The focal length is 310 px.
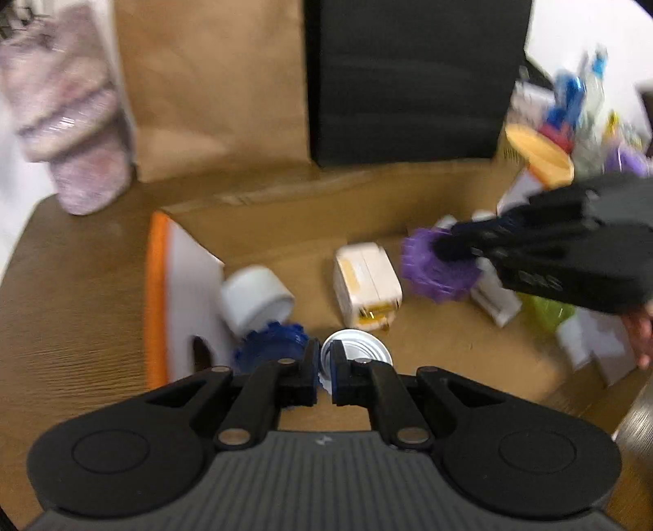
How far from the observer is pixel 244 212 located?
0.665 feet

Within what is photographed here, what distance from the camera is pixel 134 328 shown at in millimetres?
203

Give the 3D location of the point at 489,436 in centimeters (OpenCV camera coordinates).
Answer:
(3.6, 3.6, 5.3)

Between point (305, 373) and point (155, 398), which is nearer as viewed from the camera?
point (155, 398)

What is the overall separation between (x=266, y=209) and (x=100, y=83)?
24.2 centimetres

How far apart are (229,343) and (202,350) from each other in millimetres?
35

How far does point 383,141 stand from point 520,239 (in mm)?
244

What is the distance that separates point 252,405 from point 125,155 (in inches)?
14.37

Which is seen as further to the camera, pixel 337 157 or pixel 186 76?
pixel 337 157

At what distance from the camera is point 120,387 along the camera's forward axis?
0.567 feet

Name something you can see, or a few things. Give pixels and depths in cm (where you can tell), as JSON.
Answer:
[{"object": "white cylinder", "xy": [257, 294], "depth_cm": 17.4}, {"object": "brown bag", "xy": [212, 82], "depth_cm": 25.7}, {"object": "vase", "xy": [69, 119]}, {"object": "open cardboard box", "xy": [286, 229], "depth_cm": 22.6}, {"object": "white charger block", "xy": [367, 286], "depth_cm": 18.4}, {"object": "black bag", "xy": [412, 78], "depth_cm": 26.6}]

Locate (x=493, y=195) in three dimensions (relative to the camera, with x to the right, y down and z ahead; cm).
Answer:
(17.3, -7.9, 27.1)

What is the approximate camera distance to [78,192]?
0.850 feet

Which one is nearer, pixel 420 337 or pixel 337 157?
pixel 420 337

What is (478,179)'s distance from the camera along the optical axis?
248 millimetres

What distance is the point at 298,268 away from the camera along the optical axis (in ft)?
0.783

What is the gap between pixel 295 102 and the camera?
0.287 m

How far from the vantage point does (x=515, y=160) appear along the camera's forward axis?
0.817 feet
